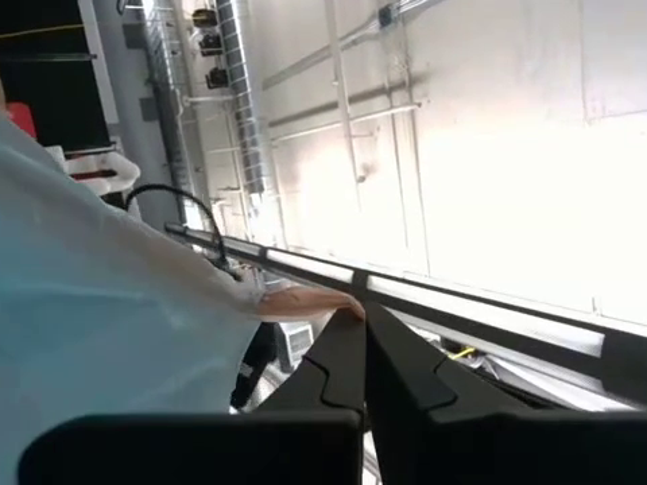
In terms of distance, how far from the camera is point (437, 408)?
0.191 feet

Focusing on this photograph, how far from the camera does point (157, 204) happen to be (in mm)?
5577

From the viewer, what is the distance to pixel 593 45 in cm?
178.8

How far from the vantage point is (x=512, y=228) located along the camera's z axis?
2.322m

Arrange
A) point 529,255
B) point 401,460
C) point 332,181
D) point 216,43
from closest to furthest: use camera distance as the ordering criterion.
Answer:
point 401,460
point 529,255
point 332,181
point 216,43

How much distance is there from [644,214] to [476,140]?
2.993 ft

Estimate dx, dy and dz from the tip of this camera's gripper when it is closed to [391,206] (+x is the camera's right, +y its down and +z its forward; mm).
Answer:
(479, -277, 3048)

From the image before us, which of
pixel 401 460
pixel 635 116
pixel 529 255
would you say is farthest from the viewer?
pixel 529 255

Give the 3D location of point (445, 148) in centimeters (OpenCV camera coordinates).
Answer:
(72.5, -55.8, 260.0)

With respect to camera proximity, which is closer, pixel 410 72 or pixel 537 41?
pixel 537 41

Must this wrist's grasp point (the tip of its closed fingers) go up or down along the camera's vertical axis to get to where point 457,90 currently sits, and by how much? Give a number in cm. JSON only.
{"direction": "up", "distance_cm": 86.8}

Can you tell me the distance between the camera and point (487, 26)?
2184mm

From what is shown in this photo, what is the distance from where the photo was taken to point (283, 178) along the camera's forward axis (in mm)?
4399

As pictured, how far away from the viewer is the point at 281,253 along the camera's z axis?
10.428 ft

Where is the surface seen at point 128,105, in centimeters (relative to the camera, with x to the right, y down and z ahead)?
(-228.3, -160.2, 510.7)

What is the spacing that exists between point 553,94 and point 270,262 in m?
2.090

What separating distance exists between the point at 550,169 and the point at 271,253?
1.959 meters

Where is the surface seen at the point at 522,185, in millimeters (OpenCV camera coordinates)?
(1012, -292, 2216)

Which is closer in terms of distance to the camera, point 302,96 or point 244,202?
point 302,96

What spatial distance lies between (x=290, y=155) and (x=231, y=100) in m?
1.041

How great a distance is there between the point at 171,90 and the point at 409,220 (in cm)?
348.7

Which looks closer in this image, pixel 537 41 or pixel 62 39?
pixel 537 41

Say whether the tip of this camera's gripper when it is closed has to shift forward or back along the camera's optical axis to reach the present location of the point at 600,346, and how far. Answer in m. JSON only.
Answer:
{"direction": "forward", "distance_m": 1.062}

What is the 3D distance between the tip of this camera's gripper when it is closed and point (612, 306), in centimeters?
227.1

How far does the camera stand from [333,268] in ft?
8.162

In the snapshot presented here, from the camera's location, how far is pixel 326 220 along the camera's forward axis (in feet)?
12.699

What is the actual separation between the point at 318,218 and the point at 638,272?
2571mm
